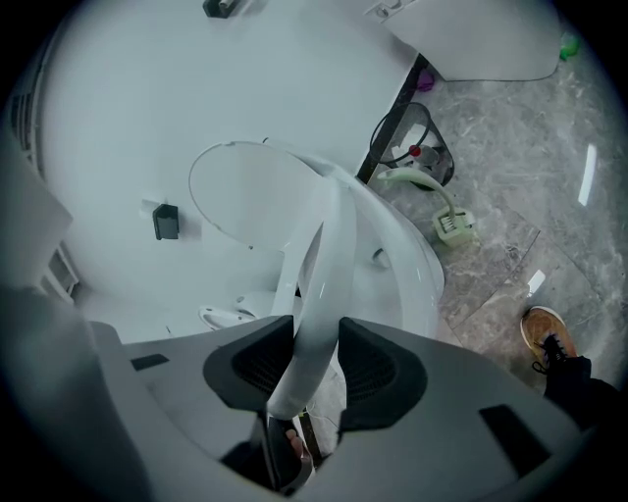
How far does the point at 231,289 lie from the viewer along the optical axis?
1097 mm

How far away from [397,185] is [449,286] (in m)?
0.506

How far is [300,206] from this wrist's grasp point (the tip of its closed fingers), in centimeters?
40.2

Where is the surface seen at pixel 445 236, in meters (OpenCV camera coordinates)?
(0.378, -0.024, 0.349)

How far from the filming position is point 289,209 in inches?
18.52

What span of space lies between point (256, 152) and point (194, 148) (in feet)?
1.485

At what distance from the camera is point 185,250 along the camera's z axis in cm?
79.0

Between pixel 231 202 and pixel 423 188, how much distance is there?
738 millimetres

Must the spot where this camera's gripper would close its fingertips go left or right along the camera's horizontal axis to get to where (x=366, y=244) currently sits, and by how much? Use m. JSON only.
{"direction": "right", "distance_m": 0.190}

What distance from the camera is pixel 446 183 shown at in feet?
1.419

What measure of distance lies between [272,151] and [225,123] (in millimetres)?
407

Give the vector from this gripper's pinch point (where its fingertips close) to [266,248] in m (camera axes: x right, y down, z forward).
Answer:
(-0.178, -0.041, 0.444)

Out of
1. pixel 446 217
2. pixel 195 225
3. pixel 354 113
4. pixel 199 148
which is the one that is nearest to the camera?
pixel 446 217

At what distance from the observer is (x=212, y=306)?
0.696 metres

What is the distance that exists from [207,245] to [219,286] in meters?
0.411

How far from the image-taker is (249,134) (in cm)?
55.0

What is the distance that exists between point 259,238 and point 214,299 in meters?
1.033

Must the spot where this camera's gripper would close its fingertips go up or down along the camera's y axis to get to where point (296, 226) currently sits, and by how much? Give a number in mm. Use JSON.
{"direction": "up", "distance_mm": 116}

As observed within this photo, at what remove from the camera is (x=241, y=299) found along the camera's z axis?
81.0 centimetres

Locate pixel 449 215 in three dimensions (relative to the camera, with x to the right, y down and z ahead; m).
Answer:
(0.394, -0.088, 0.344)

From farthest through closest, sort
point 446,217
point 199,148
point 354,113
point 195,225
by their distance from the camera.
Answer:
point 195,225, point 354,113, point 199,148, point 446,217

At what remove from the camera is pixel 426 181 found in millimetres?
218

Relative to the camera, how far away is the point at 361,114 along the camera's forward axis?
59.4cm

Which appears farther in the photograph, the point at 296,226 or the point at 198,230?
the point at 198,230

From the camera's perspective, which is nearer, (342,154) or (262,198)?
(262,198)

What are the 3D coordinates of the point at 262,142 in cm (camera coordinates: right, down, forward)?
(-15.1, -29.5, 36.5)

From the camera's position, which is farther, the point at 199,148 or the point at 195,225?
the point at 195,225
